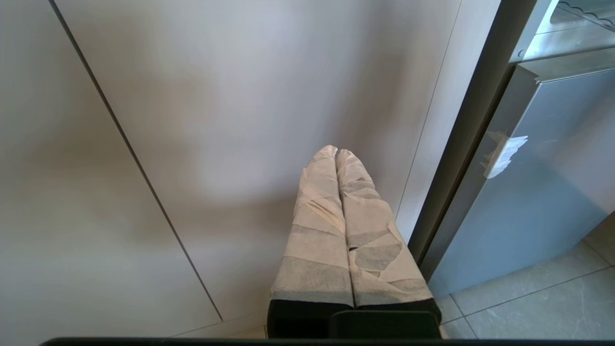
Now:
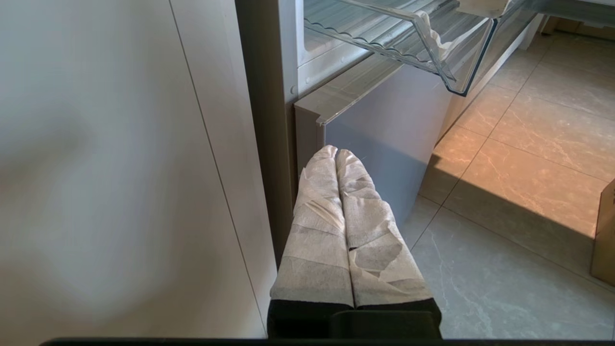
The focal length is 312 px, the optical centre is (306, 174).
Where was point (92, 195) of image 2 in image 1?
[292, 83]
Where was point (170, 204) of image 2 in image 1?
[325, 108]
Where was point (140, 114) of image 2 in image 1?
[333, 35]
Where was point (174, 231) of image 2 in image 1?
[320, 131]
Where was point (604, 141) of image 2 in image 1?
out of view
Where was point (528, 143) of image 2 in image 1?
out of view
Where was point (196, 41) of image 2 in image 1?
out of view
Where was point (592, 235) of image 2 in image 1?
out of view
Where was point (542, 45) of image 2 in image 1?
out of view
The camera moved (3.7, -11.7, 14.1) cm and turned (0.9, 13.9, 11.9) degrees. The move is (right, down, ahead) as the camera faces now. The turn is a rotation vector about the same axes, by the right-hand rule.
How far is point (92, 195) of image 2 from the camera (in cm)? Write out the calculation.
In image 1: (292, 83)
Lens distortion: small
Without the rotation = (292, 83) rotated by (-0.9, -13.9, -11.9) degrees = (195, 97)
Parallax in x = 195 - 92 = 103 px
Pixels from centre = 195 - 306 = -111 px
Depth = (focal length · move right - pixels from centre · move ahead) / parallax = (312 · 3.7 - (-111) · 14.1) / 103 = (1154.4 - (-1565.1)) / 103 = 2719.5 / 103 = 26.4 cm
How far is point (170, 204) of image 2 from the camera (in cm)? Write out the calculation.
In image 1: (325, 108)
Lens distortion: small
Without the rotation = (325, 108) rotated by (-0.9, -13.9, -11.9) degrees = (235, 117)
Parallax in y = 117 - 204 = -87 px
Pixels from centre = 117 - 174 = -57 px
Depth = (focal length · move down - pixels from centre · move ahead) / parallax = (312 · (-11.7) - (-57) · 14.1) / (-87) = (-3650.4 - (-803.7)) / (-87) = -2846.7 / (-87) = 32.7 cm
